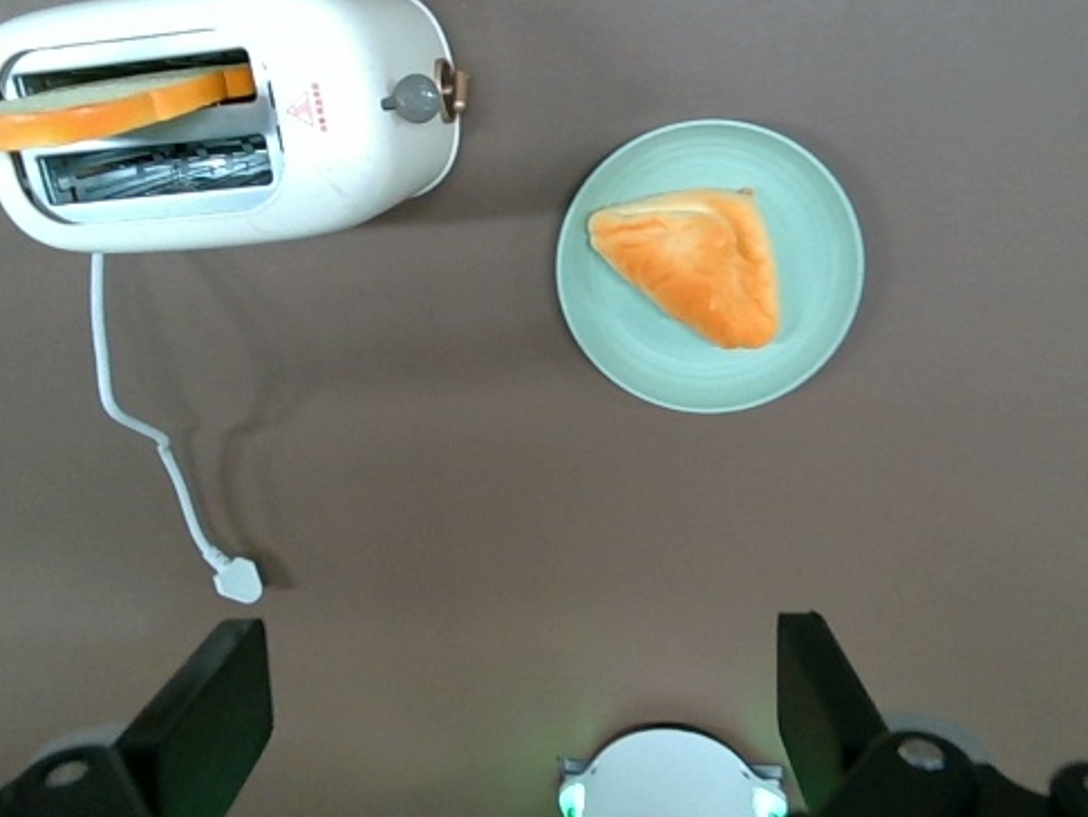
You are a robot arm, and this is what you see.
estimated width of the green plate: 201 millimetres
